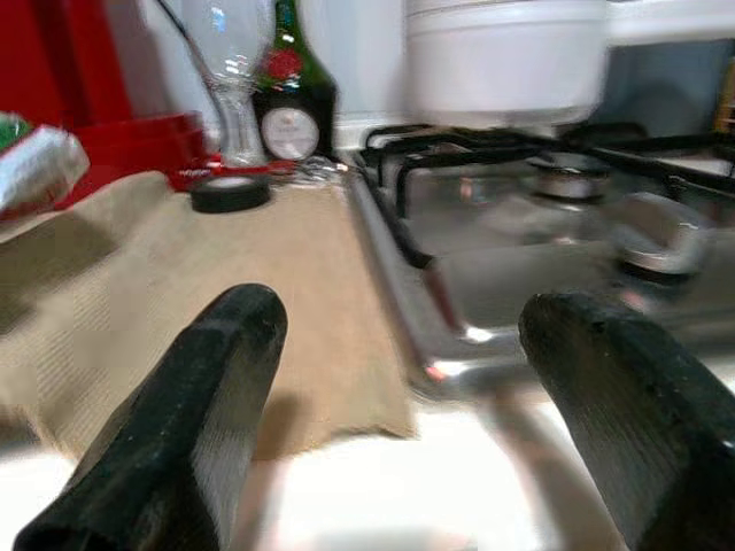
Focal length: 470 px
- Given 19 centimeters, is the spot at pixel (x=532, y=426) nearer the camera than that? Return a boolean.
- True
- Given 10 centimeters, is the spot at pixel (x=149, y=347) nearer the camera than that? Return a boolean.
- False
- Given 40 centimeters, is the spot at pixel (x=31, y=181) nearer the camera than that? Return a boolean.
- True
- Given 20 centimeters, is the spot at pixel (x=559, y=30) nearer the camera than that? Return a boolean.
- False
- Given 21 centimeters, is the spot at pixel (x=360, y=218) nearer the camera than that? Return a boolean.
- False
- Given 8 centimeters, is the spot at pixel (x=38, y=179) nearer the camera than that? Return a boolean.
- False
